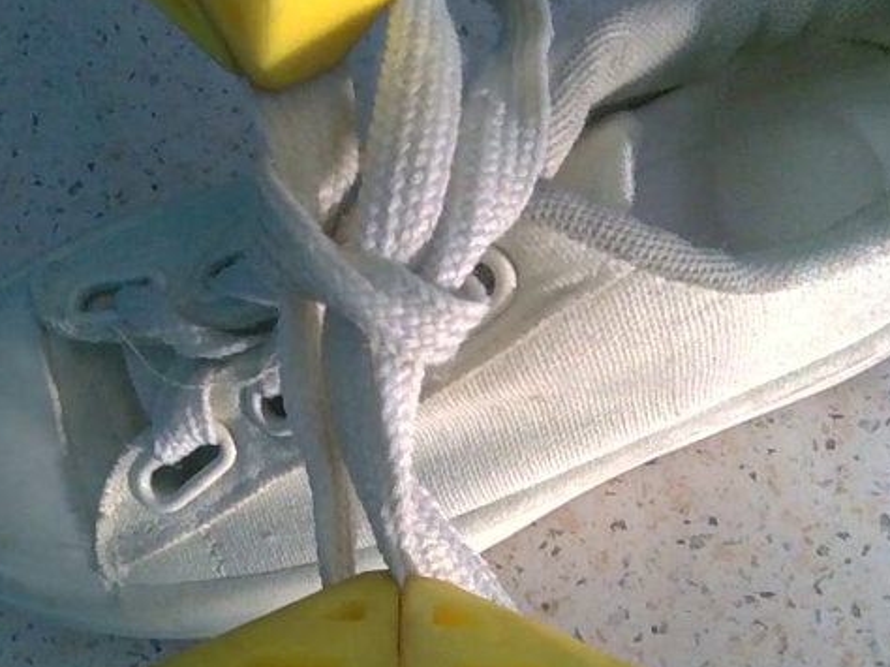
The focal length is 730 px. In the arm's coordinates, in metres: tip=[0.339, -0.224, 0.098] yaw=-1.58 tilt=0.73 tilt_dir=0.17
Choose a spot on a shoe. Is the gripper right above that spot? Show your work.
Shoe: at (729, 262)
Spot straight below the gripper: (459, 579)
Error right in the image ≈ 0.045 m
Error up in the image ≈ 0.047 m
Image right, in the arm's axes = (cos(yaw), sin(yaw)) = (cos(-1.58), sin(-1.58)) = (-0.009, -1.000)
Image up, in the arm's axes = (-sin(yaw), cos(yaw)) = (1.000, -0.009)
Move = error right × image right + error up × image up = 0.045 × (-0.009, -1.000) + 0.047 × (1.000, -0.009) = (0.047, -0.045) m
New position = tip + move = (0.339, -0.224) + (0.047, -0.045) = (0.386, -0.269) m
Distance to move = √(0.047² + (-0.045)²) = 0.065 m
Lined up (within 0.02 m)? 0.065 ≥ 0.02, so no
